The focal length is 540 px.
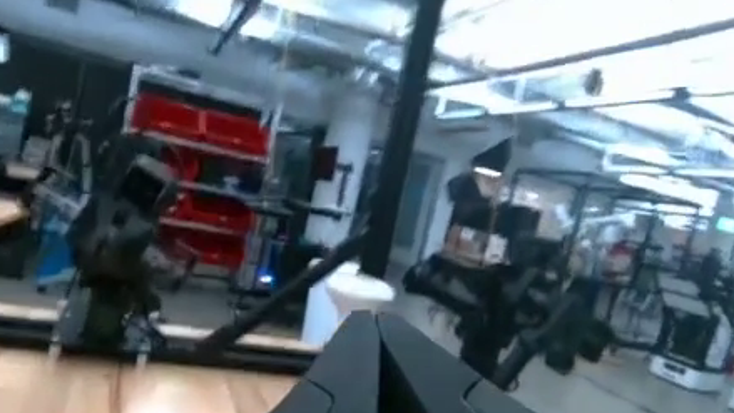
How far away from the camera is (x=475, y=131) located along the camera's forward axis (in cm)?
475.2

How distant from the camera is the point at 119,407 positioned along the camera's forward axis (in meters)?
0.565

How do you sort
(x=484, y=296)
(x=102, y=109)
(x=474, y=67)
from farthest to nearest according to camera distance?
(x=474, y=67) → (x=102, y=109) → (x=484, y=296)

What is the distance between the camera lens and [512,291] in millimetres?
874

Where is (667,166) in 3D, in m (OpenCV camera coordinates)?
(2.430, -0.316, 4.579)

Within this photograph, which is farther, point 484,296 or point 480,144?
point 480,144

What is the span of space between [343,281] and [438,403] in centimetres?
64.5

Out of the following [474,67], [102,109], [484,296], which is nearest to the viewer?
[484,296]

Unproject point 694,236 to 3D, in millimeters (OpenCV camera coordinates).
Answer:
(2600, 248, 4466)

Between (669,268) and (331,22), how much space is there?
11.138 ft

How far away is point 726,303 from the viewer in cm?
430.3

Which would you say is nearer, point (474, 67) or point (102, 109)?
point (102, 109)

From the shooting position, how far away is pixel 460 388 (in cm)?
7.2

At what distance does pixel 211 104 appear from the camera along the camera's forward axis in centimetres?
418.2

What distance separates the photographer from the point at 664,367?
171.98 inches

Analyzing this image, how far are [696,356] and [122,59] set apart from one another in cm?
506.3

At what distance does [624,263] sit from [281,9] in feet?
11.511

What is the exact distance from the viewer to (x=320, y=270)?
0.819 meters

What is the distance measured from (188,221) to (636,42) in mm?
3630

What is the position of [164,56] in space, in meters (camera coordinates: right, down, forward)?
(-1.623, -1.201, 4.310)

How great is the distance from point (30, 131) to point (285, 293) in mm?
3478

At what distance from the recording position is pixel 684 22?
415.9 cm

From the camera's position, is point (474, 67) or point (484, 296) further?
point (474, 67)
